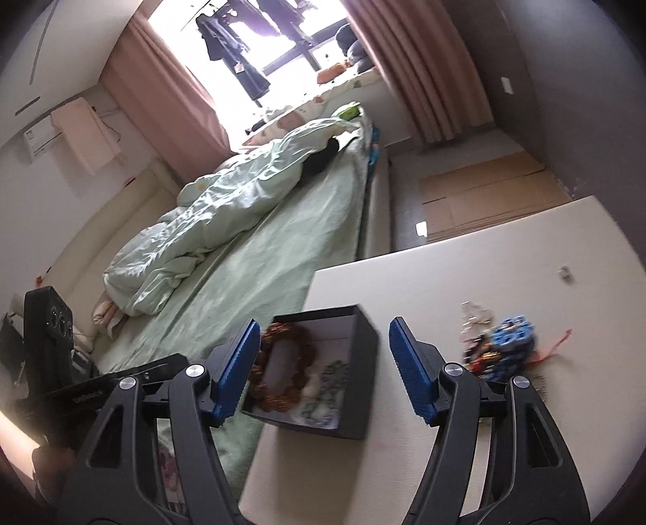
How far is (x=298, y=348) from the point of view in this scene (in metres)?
0.263

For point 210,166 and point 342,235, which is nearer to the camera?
point 342,235

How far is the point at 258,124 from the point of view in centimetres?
209.3

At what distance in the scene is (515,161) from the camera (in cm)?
92.2

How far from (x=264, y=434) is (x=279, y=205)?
0.600 metres

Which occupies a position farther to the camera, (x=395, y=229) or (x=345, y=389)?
(x=395, y=229)

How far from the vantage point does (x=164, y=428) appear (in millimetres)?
294

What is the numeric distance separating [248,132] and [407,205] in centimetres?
191.6

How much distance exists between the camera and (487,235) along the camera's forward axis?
0.255m

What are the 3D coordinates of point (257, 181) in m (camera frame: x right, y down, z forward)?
(-0.215, -0.252, 0.761)

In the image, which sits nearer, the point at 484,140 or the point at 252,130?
the point at 484,140

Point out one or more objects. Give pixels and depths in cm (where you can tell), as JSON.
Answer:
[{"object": "box", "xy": [359, 364], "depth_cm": 19.7}, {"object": "brown bracelet", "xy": [283, 372]}]

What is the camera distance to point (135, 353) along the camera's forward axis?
60.3 centimetres

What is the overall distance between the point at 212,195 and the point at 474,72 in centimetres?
169.9

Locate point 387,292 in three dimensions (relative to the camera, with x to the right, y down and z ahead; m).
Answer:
(0.076, 0.040, 0.288)

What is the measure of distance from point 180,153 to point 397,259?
2300 millimetres

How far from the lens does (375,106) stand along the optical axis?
141.3cm

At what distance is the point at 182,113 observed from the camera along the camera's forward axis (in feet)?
5.025
